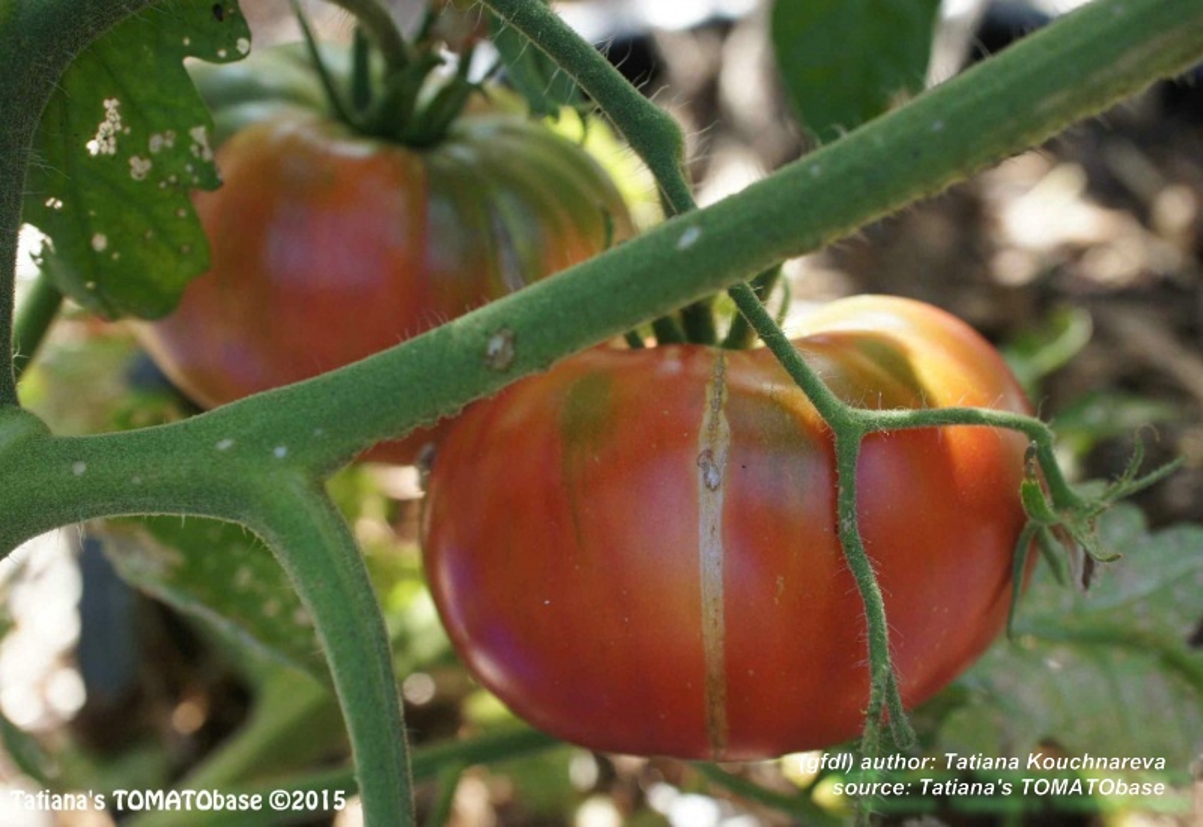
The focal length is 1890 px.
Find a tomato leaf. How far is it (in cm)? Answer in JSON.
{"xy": [218, 584], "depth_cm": 40.2}
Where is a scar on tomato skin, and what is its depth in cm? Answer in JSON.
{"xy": [713, 552], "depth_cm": 28.5}
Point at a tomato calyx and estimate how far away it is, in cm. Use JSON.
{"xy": [1072, 521], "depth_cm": 28.8}
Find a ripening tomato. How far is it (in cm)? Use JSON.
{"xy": [725, 536], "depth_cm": 28.5}
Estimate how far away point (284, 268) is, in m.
0.35
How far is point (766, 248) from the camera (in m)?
0.24
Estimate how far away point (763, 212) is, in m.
0.23
